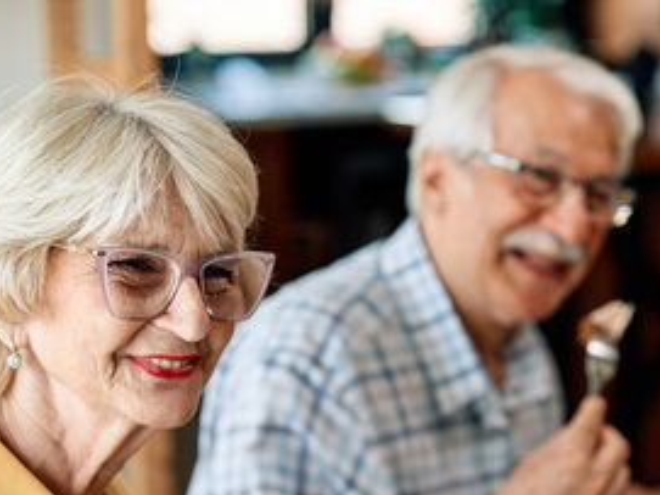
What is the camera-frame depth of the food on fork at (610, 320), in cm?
203.1
